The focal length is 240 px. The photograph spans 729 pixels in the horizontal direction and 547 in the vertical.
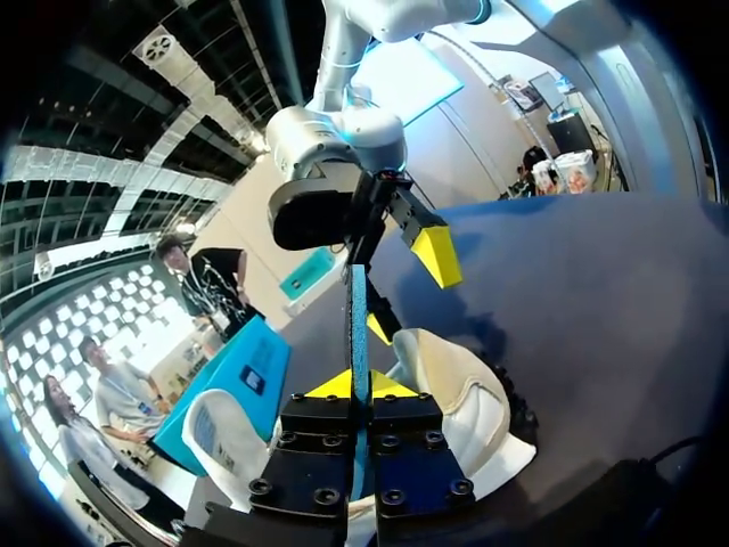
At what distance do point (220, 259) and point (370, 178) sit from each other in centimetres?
138.9

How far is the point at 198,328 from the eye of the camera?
3.517 metres

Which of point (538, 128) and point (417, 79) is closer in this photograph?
point (417, 79)

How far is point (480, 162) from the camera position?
204.7 cm

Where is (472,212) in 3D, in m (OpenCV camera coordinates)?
(0.271, -0.165, 0.537)

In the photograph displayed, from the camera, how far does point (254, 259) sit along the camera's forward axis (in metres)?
2.222

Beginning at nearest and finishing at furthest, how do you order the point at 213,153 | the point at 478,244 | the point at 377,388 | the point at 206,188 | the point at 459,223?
the point at 377,388
the point at 478,244
the point at 459,223
the point at 213,153
the point at 206,188

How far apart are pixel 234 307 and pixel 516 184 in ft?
9.267

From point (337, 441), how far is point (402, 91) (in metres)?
1.894

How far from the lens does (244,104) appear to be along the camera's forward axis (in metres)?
4.068

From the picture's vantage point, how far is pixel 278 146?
11.00 inches

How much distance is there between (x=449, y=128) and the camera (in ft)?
6.340

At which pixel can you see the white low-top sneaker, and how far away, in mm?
(461, 393), 89 mm

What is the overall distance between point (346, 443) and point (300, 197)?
6.96 inches

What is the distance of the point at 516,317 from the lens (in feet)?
0.697

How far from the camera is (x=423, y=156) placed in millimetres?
2001

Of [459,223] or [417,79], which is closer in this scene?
[459,223]

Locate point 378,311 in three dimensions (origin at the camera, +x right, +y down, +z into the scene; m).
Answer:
(0.015, 0.031, 0.227)
